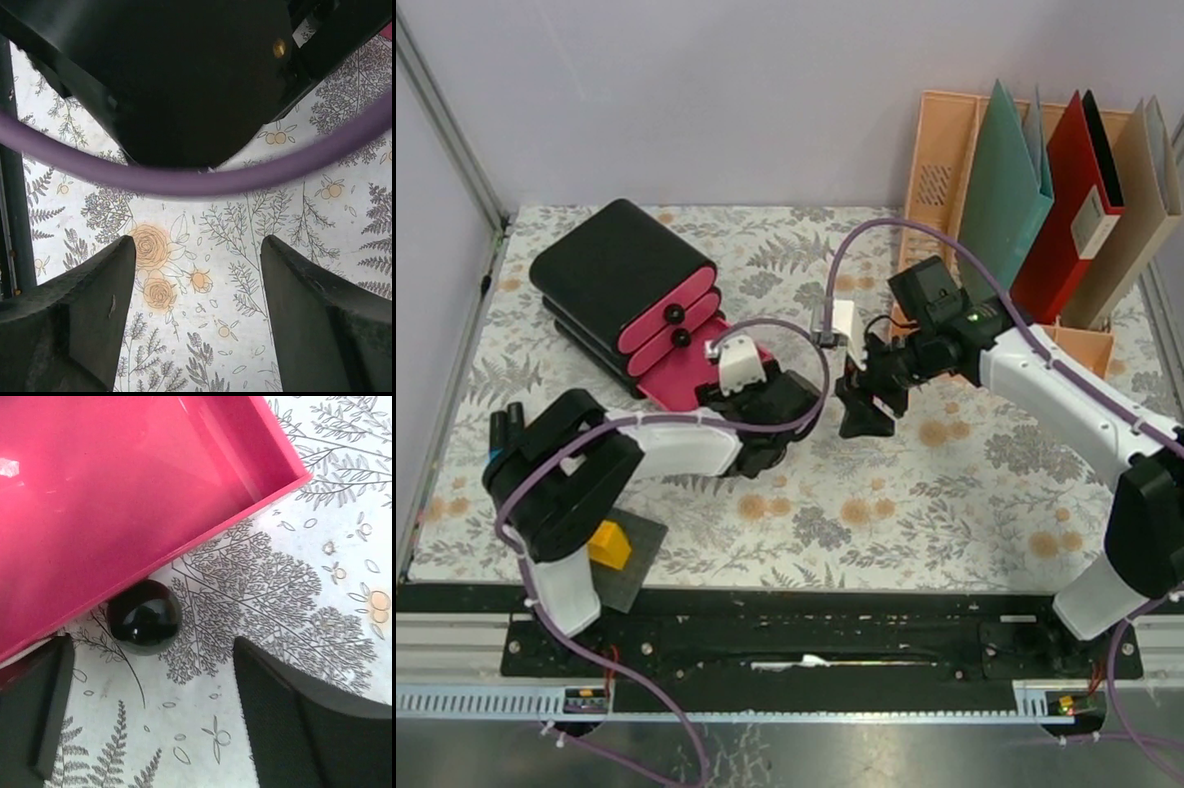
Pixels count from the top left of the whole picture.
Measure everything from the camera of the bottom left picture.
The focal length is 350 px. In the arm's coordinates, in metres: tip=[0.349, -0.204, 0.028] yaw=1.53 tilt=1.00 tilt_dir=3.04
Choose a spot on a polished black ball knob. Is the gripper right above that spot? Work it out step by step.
Polished black ball knob: pixel (144, 617)
Spot straight below the gripper: (150, 639)
Error right in the picture ≈ -0.004 m
Error up in the picture ≈ 0.009 m
Picture right, in the arm's axes = (cos(yaw), sin(yaw)) = (cos(1.53), sin(1.53)) = (0.041, 0.999)
Picture up, in the arm's axes = (-sin(yaw), cos(yaw)) = (-0.999, 0.041)
Move = error right · picture right + error up · picture up = -0.004 · (0.041, 0.999) + 0.009 · (-0.999, 0.041) = (-0.009, -0.004) m
New position = tip + move = (0.349, -0.204) + (-0.009, -0.004) = (0.340, -0.208) m
Length of the move = √((-0.009)² + (-0.004)²) = 0.010 m
Lined up (within 0.02 m)? 0.010 < 0.02, so yes
